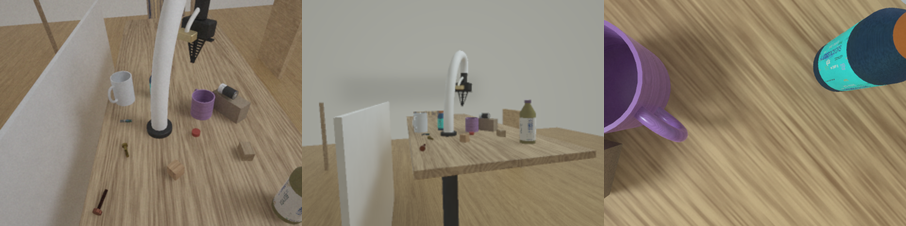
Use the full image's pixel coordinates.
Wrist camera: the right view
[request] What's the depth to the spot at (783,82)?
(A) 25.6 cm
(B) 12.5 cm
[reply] A
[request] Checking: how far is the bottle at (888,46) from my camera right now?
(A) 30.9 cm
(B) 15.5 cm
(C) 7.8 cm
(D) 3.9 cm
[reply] B
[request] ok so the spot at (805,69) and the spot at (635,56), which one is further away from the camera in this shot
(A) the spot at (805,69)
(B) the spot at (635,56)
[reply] A
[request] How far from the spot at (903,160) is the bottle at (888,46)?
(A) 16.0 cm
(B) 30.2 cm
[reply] A
